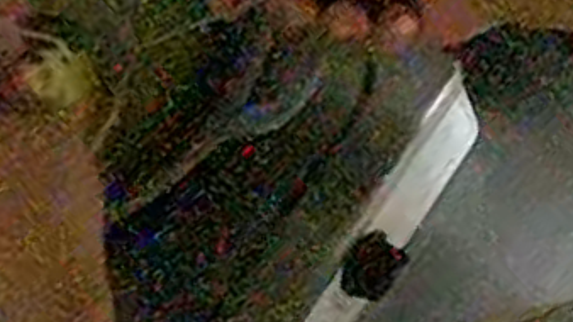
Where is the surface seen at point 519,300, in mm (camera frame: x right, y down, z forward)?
(154, 93, 676)

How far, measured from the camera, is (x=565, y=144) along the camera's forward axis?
0.688 metres

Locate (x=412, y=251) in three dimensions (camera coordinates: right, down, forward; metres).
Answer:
(0.082, 0.059, 0.671)

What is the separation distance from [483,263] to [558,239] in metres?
0.054

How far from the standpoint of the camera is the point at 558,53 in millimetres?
684

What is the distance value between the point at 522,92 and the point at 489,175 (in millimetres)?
60

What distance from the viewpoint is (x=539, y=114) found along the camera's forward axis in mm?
688

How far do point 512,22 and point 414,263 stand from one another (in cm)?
17.2

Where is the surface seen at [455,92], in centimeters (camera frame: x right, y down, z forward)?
(11.2, -4.6, 68.5)

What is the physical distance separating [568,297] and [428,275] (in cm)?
9.8

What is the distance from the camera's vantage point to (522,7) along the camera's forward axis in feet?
2.269

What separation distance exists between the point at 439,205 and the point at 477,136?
5.3 centimetres

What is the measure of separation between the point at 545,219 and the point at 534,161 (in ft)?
0.129

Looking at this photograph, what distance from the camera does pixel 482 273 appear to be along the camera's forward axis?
26.65 inches

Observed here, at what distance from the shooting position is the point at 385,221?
26.38 inches

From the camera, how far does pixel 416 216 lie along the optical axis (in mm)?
673

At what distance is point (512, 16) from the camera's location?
68.5 cm

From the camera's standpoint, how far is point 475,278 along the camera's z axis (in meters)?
0.676
